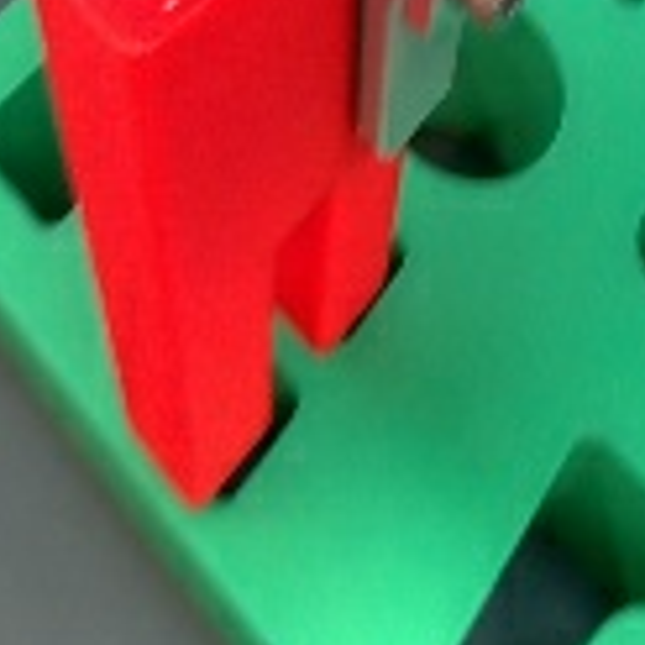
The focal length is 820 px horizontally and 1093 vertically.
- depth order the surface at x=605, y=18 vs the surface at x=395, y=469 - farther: The surface at x=605, y=18
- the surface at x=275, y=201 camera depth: 13.4 centimeters
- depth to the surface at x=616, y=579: 21.5 centimeters
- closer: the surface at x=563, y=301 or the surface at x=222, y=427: The surface at x=222, y=427
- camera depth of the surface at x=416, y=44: 12.5 centimeters
